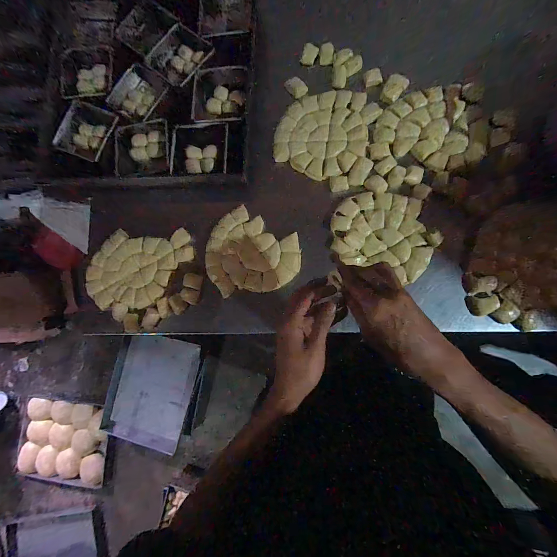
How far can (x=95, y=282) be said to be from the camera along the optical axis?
56.7cm

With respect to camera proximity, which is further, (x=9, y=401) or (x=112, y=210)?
(x=9, y=401)

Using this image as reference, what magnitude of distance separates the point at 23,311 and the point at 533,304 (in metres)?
2.022

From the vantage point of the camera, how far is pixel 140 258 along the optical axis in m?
0.569

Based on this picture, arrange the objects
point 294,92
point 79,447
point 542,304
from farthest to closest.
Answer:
point 79,447 > point 294,92 > point 542,304

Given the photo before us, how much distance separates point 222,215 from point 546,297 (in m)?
0.597

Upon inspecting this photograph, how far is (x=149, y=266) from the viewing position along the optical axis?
564 millimetres

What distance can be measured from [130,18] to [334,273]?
729 mm

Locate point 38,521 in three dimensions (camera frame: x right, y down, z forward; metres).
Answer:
(-1.205, 1.221, 1.364)

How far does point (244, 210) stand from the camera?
0.557 metres

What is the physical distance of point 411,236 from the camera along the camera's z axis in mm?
509

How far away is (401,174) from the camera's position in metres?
0.524

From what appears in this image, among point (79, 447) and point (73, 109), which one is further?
point (79, 447)

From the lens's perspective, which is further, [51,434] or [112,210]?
[51,434]

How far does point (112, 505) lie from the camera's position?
4.448 ft

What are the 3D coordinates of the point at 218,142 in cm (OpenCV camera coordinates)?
(-12.4, -27.9, 55.8)

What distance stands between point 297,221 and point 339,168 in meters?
0.135

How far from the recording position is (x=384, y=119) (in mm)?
533

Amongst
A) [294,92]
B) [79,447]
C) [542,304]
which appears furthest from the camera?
[79,447]

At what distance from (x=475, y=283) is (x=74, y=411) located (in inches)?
71.61

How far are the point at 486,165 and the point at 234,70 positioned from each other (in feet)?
1.718

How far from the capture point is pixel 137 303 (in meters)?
0.560

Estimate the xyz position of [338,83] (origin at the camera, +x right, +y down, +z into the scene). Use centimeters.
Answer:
(12.2, -39.8, 55.6)
